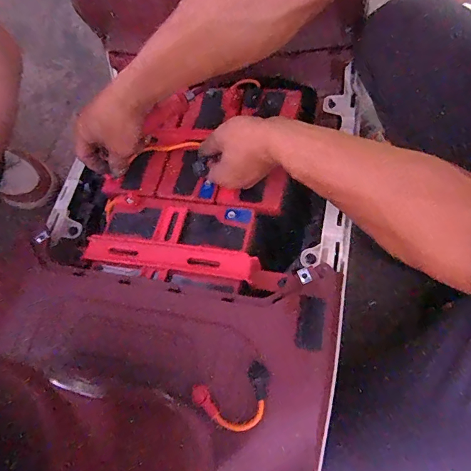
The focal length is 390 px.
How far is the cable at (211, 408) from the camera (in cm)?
34.0
